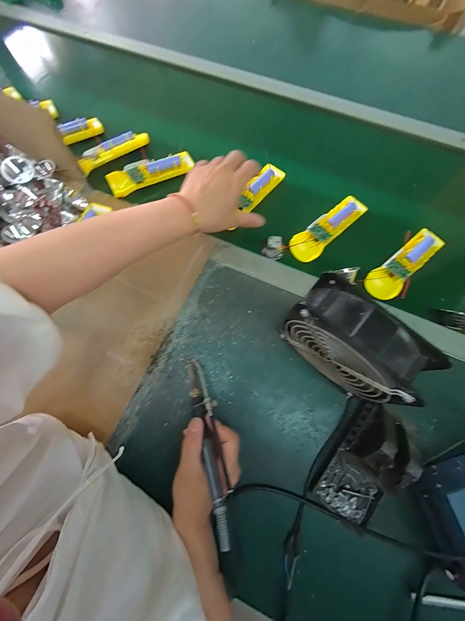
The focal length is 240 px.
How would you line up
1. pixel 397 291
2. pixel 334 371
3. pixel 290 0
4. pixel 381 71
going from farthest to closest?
pixel 290 0
pixel 381 71
pixel 397 291
pixel 334 371

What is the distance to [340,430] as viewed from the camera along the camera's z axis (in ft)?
1.103

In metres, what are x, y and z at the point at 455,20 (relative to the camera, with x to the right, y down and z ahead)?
(0.490, -0.637, 0.535)

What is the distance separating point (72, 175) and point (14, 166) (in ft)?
0.253

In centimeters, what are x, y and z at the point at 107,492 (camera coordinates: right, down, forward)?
(-12.4, 18.1, 24.2)

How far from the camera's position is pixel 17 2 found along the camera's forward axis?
59.6cm

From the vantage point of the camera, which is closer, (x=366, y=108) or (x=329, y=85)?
(x=366, y=108)

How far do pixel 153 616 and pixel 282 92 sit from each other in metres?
0.791

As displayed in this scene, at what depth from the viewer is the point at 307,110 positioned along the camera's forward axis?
516 mm

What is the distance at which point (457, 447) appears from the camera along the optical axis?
0.317m

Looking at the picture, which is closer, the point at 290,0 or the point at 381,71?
the point at 381,71

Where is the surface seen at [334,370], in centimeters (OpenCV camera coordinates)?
(13.0, 7.6, 30.9)

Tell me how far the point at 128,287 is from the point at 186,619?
14.27 inches

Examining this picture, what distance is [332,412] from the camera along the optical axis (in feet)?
1.133

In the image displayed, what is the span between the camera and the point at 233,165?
1.010ft

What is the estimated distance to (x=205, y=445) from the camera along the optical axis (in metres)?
0.274

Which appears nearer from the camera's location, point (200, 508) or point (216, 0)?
point (200, 508)

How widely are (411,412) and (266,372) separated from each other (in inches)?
7.72

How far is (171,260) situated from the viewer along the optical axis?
40.2cm

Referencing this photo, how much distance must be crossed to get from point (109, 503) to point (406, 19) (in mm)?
1076

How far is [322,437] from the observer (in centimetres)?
33.7

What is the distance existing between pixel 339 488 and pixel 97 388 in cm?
35.0

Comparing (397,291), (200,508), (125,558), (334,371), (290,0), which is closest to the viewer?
(125,558)
